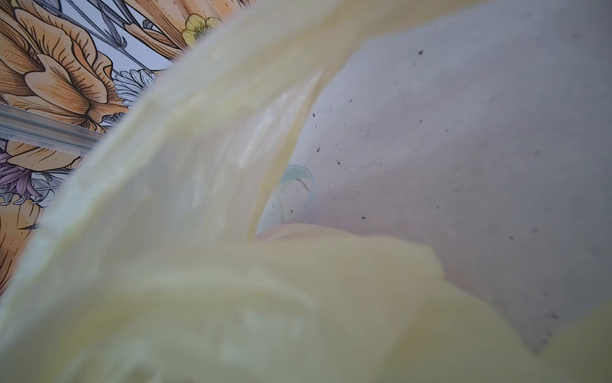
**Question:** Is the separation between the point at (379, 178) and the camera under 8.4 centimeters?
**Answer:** No.

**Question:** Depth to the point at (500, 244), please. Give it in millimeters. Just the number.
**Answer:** 85

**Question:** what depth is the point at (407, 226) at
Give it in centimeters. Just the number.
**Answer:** 11.0

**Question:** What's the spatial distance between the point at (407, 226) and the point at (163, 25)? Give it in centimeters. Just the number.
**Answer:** 34.1

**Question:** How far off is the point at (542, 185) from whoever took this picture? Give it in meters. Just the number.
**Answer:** 0.079

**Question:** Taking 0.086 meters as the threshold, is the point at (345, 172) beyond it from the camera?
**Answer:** Yes.

